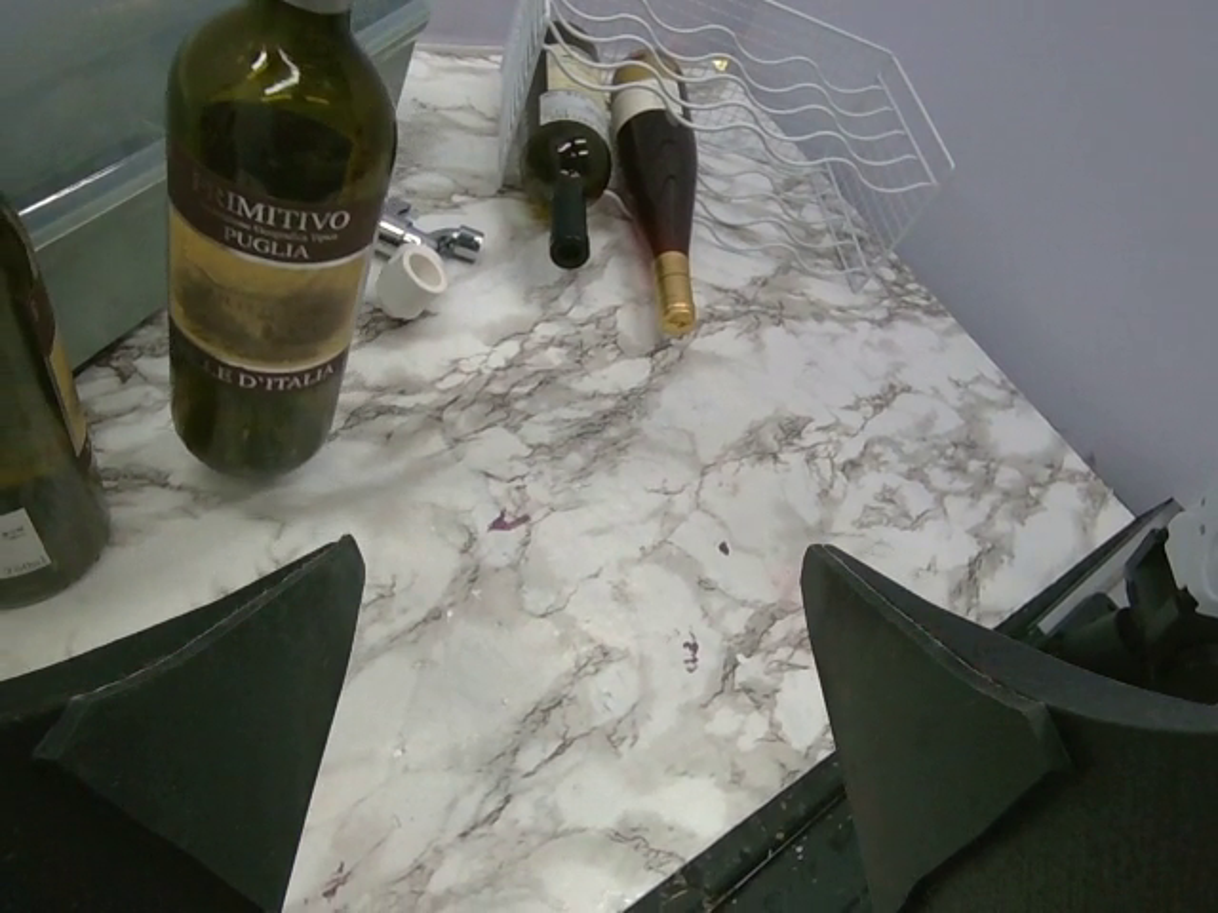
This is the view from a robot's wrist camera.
> For someone facing the lens head-on, which arm, right or left, would have to reach across their body to touch the white cap seen at (412, 280)?
left
> Is `depth(the bottle seen at (280, 132)) - depth(the white cap seen at (412, 280))` positive or negative?
negative
